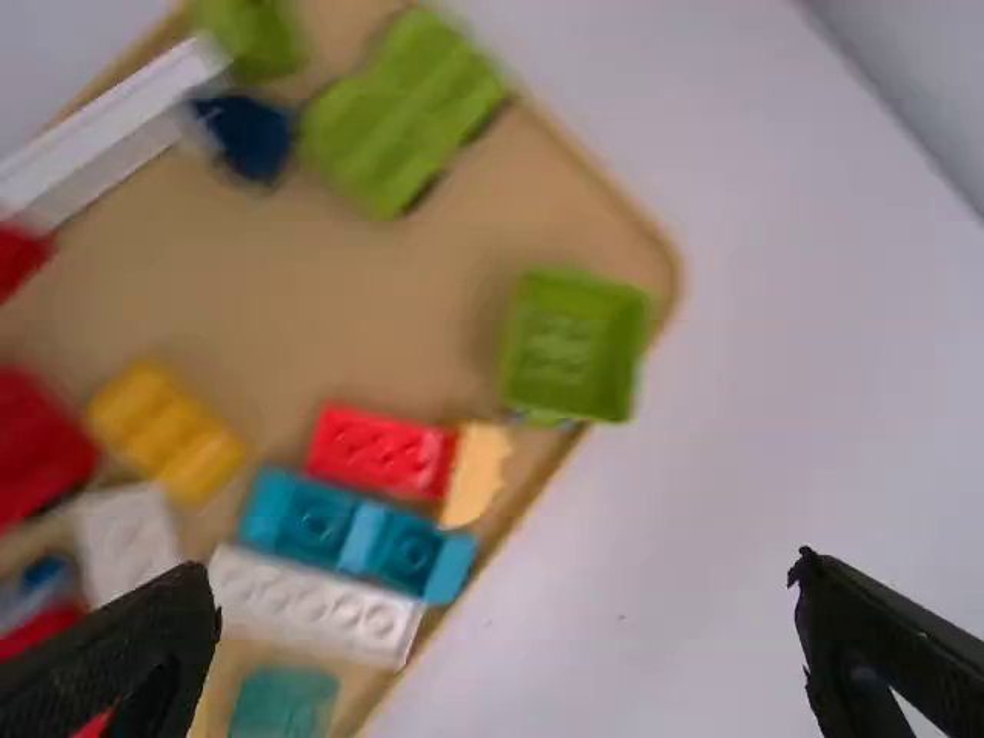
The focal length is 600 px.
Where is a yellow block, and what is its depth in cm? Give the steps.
Location: (168, 432)
Edges: (109, 385), (220, 485)
Span in pixels = sqrt((220 - 109)**2 + (485 - 385)**2) = 149 px
Actual span ~ 6.2 cm
Depth = focal length * actual span / span in pixels = 600 * 6.2 / 149 = 25.0 cm
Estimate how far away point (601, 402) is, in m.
0.288
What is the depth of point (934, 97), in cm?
37.4
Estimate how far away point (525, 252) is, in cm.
31.3
